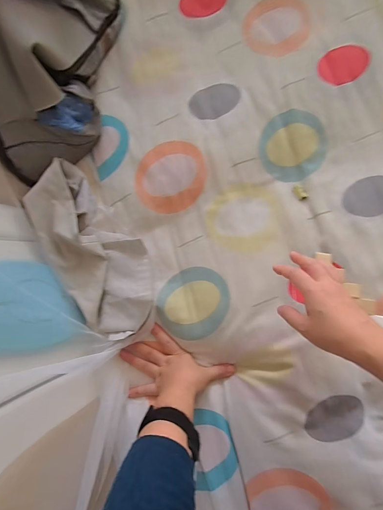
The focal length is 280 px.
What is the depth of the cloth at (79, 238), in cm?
45.6
